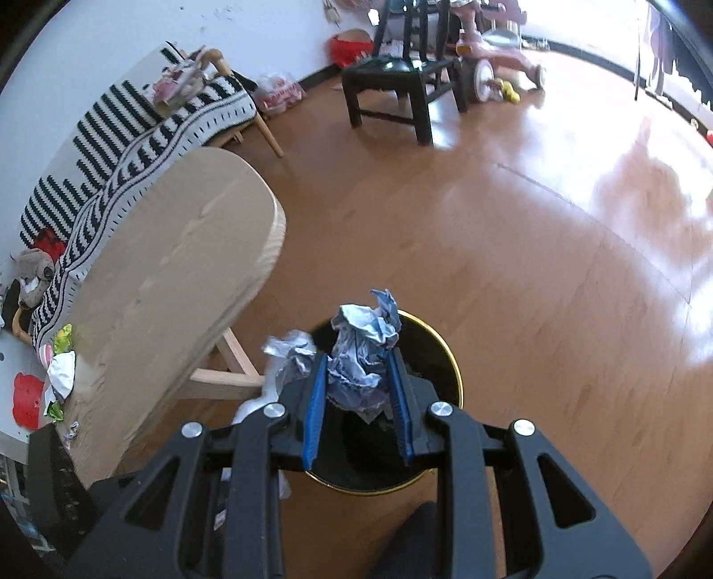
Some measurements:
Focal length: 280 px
Depth reading at the surface at [558, 376]? Roughly is fine. Reply in plain English. That's 17 inches.
Camera-to-surface at [338, 59] range? Roughly is fine. Reply in plain English. It's about 59 inches away.
What's the depth of the surface at [353, 521] in this frame? Roughly is fine. Reply in plain English. The camera is 17 inches from the surface at [353, 521].
